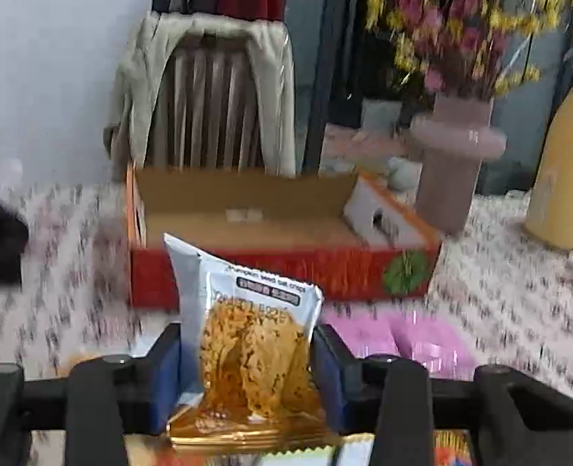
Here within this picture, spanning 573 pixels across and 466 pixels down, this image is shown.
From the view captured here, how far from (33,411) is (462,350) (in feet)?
1.411

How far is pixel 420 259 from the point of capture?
1.761ft

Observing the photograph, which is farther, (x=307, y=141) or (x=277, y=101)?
(x=307, y=141)

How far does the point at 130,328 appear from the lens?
45.1cm

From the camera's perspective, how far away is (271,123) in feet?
4.853

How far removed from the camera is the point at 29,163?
6.013ft

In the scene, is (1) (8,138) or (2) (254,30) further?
(1) (8,138)

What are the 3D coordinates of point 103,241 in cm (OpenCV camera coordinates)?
(-21.7, 1.2, 58.9)

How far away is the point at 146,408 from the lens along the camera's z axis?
94 mm

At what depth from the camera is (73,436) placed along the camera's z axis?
69mm

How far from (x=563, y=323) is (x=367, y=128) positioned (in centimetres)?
350.1

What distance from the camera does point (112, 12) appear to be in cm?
173.9

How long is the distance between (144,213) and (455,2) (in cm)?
51.1

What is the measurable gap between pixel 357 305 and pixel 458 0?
43.4cm

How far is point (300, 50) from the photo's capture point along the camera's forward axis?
2228mm

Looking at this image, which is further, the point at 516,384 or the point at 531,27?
the point at 531,27

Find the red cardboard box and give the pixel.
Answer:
(281, 266)

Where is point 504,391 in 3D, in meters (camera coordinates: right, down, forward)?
(0.041, 0.030, 0.088)
